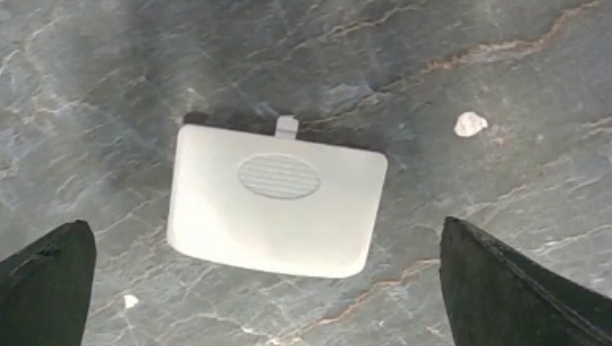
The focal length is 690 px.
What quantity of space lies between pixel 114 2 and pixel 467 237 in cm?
8.7

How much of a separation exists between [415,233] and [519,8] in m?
0.059

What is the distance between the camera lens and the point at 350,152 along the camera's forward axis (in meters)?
0.160

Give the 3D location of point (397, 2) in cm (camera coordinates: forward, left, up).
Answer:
(14.5, -1.9, 3.6)

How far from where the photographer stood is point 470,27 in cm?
14.8

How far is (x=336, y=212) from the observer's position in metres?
0.164

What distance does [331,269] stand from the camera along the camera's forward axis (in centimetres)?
17.0

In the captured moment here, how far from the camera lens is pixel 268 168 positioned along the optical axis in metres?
0.161

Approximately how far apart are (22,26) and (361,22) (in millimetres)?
74

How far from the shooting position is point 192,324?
185 millimetres

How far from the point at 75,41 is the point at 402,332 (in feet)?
0.367

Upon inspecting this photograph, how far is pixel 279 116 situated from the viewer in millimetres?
156

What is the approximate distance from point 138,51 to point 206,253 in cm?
5.1

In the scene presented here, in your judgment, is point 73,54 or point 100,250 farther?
point 100,250

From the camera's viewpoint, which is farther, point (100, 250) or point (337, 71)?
point (100, 250)

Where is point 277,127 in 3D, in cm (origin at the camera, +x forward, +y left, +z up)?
(15.8, 0.7, 1.1)

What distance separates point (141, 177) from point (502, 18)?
0.295 ft

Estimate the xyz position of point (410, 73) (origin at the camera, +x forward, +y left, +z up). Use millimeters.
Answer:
(152, -23, 22)

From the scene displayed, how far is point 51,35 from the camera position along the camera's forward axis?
0.482ft

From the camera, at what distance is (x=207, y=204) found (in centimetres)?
16.1
